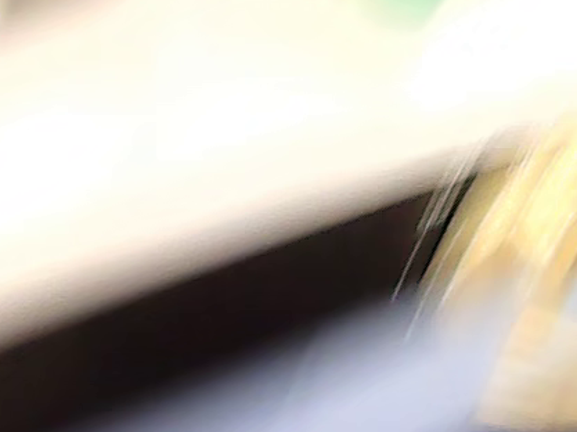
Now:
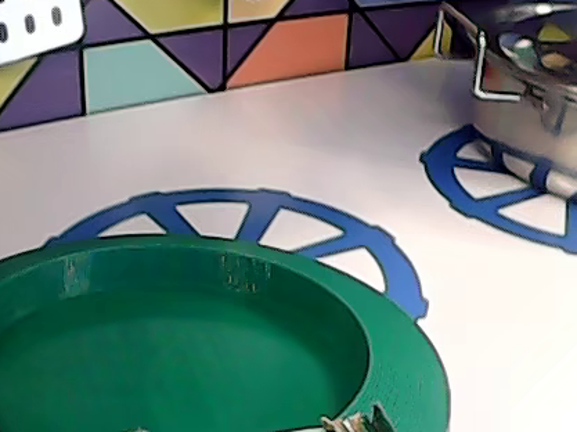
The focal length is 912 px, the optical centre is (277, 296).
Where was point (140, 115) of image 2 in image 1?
out of view
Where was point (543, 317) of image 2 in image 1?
out of view
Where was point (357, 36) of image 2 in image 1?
out of view
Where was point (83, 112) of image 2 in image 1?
out of view
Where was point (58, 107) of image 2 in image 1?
out of view
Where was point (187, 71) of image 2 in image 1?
out of view
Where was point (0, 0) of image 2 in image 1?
out of view
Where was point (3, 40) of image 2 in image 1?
out of view
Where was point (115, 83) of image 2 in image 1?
out of view
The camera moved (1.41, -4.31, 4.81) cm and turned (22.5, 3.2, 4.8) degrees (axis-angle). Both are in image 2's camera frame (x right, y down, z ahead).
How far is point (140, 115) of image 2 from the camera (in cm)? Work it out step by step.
In image 1: out of view, so can't triangulate
Depth by eye ≈ 33.6 cm
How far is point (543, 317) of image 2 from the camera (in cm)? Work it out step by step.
In image 1: out of view, so can't triangulate
Depth by eye ≈ 22.6 cm
